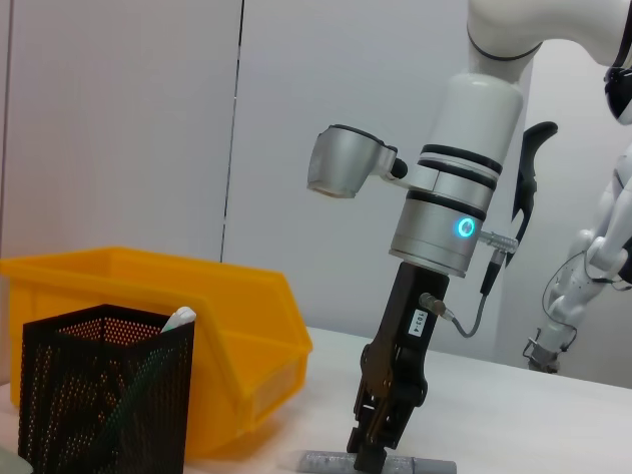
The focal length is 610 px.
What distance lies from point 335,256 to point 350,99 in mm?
220

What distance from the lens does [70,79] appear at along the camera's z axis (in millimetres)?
575

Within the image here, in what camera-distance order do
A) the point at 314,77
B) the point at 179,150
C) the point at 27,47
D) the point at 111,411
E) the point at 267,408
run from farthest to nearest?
the point at 314,77 > the point at 179,150 > the point at 27,47 > the point at 267,408 > the point at 111,411

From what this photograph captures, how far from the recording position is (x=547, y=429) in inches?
22.47

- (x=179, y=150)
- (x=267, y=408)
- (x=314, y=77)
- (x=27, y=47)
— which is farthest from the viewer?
(x=314, y=77)

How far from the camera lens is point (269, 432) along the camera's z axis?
1.640 feet

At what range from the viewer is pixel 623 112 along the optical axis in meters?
1.897

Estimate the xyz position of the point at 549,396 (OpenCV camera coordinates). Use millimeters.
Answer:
(250, 171, 663)

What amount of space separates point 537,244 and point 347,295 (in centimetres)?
178.6

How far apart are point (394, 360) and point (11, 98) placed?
0.381 metres

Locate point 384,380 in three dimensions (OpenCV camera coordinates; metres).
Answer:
(0.046, 0.098, 0.418)

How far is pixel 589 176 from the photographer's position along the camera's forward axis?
2.379m

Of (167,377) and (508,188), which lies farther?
(508,188)

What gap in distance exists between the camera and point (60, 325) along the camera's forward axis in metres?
0.377

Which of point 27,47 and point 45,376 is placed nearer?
point 45,376

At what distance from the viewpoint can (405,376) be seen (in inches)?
16.40

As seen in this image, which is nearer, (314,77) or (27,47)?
(27,47)

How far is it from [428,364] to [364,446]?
0.317 m

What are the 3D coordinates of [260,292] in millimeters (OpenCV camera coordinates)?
(-49, 49, 541)

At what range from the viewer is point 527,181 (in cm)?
208.4

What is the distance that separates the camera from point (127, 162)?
2.196 feet

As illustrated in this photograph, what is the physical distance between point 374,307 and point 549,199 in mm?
1785

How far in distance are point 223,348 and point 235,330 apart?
0.470 ft
